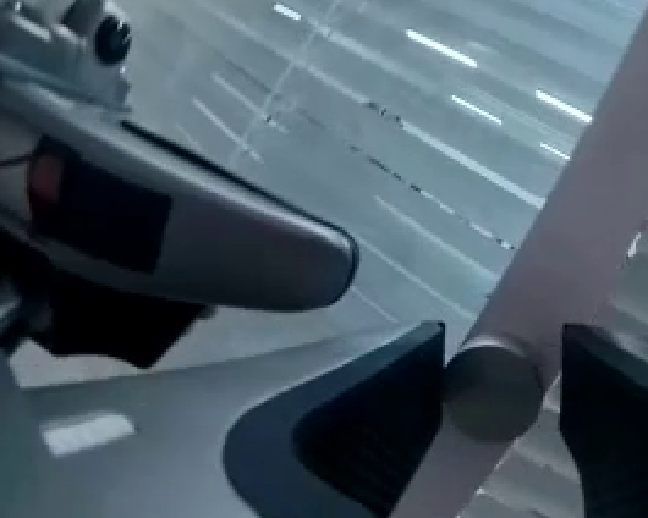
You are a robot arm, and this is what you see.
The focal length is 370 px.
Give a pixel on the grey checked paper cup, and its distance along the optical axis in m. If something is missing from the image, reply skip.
skip
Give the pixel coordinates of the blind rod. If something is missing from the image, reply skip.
497,389
